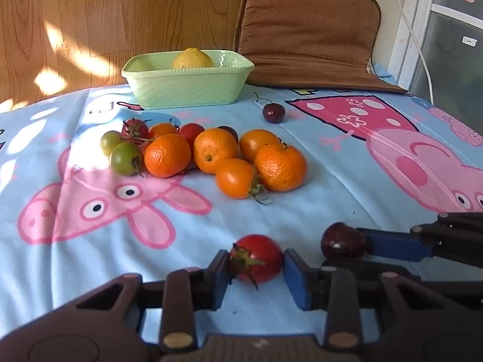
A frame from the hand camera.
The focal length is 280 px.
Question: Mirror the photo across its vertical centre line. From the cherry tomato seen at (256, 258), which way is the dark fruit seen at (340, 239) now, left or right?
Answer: left

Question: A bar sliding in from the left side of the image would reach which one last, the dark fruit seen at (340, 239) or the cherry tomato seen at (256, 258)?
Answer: the dark fruit

